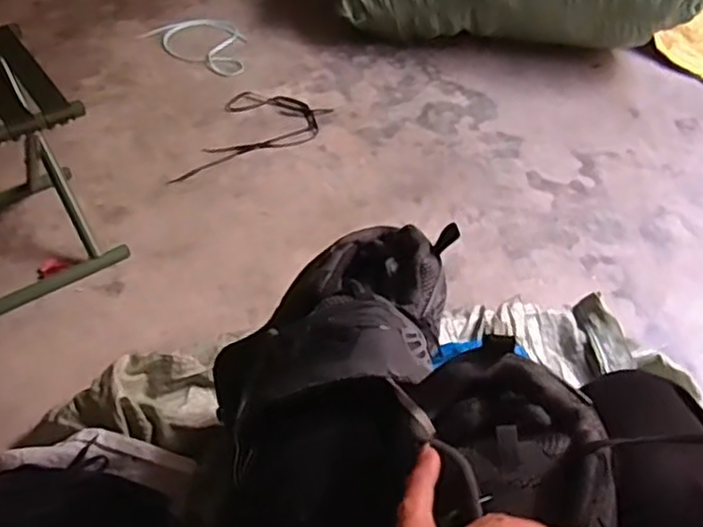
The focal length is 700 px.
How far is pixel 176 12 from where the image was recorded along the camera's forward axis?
5.933 feet

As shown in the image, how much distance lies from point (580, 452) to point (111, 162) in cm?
122.4

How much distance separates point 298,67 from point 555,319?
90.2cm

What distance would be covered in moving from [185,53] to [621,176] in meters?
1.004

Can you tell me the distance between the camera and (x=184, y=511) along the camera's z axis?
83.3cm

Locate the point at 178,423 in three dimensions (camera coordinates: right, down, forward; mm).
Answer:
(-224, 208, 890)

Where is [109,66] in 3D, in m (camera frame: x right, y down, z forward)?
(-0.562, -0.452, 1.646)

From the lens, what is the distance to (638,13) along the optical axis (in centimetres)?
154.4

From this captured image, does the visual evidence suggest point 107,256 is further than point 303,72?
No

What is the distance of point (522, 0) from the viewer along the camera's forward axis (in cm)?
155.9

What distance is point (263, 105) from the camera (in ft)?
4.977

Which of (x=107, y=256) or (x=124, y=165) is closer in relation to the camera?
(x=107, y=256)

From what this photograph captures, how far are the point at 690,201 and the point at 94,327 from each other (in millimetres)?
1107

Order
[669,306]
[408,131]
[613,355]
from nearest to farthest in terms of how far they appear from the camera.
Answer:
[613,355] < [669,306] < [408,131]

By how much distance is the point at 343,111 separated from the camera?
5.002 ft

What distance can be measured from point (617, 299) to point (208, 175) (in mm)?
775

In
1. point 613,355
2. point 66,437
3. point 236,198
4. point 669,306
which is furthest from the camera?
point 236,198

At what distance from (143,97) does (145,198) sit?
33.0 centimetres

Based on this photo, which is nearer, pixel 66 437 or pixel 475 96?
pixel 66 437

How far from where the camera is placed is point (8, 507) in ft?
2.478

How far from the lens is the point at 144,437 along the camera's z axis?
87.3 cm

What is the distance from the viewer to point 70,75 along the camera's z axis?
1.608m

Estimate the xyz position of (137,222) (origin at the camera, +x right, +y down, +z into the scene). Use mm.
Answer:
(-391, -72, 1280)
